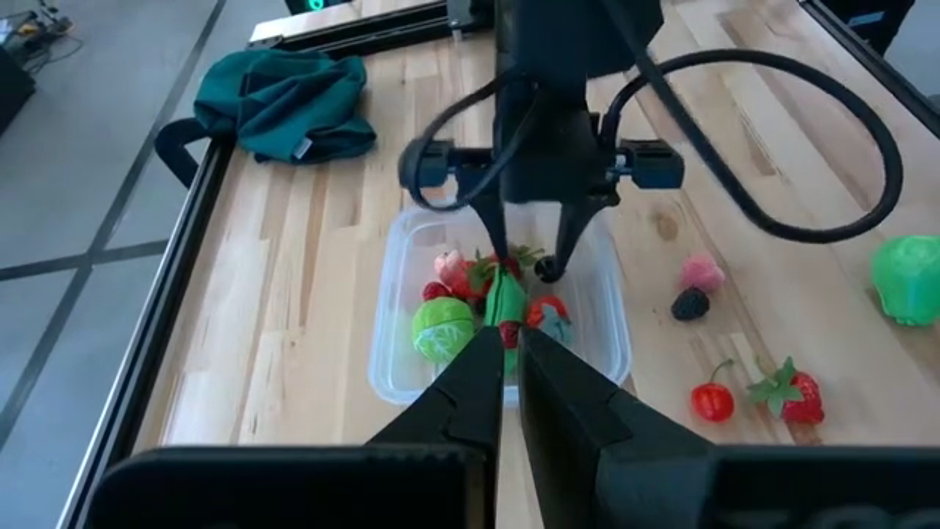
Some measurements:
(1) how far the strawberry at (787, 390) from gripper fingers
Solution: around 11.0 in
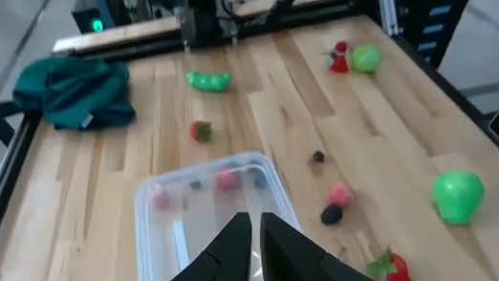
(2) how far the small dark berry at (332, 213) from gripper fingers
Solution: around 11.8 in
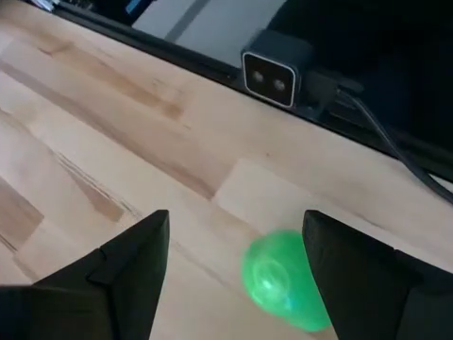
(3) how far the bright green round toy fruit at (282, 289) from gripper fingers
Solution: around 2.7 in
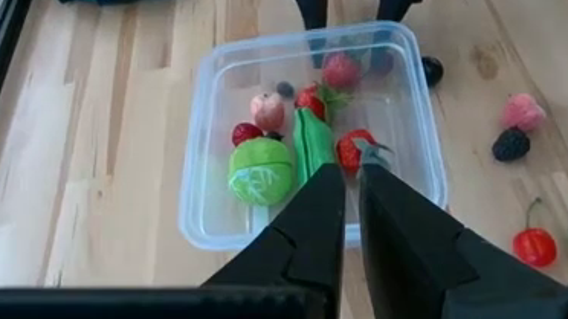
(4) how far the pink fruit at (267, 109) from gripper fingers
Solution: around 12.3 in
